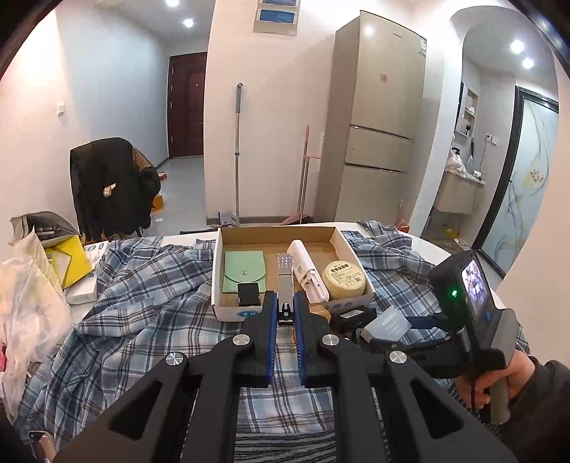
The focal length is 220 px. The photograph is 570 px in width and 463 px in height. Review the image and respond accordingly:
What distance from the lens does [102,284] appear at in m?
0.278

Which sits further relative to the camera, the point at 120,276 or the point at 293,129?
the point at 293,129

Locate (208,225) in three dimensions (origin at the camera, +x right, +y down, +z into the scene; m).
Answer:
(-0.675, -0.128, 1.851)

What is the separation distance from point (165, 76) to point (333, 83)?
352.5cm

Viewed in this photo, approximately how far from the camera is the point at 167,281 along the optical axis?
1.051ft

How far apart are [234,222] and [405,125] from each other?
1.531 meters

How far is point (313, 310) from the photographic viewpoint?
0.254 meters

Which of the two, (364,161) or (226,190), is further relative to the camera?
(226,190)

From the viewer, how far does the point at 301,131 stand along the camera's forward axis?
155.0cm

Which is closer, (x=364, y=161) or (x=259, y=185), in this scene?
(x=364, y=161)

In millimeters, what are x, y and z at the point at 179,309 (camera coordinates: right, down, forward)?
(-153, 100, 280)

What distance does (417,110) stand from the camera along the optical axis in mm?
1071

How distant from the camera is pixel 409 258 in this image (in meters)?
0.382

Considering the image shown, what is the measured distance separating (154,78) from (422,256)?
4099 mm

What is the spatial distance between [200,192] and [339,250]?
2.381m

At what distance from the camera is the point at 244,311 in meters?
0.275

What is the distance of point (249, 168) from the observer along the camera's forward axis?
1.660 meters
